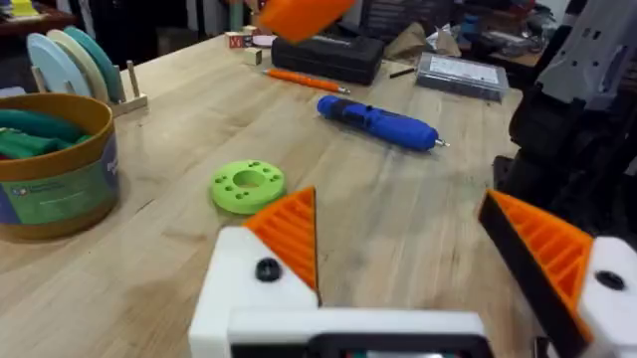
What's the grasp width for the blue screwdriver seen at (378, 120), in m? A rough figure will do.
approx. 0.05 m
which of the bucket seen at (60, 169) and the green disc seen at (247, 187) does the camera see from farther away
the green disc
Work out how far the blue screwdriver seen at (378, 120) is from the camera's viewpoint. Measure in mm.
approx. 568 mm
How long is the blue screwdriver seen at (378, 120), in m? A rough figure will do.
approx. 0.22 m
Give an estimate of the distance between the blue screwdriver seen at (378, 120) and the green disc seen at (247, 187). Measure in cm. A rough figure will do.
approx. 24 cm
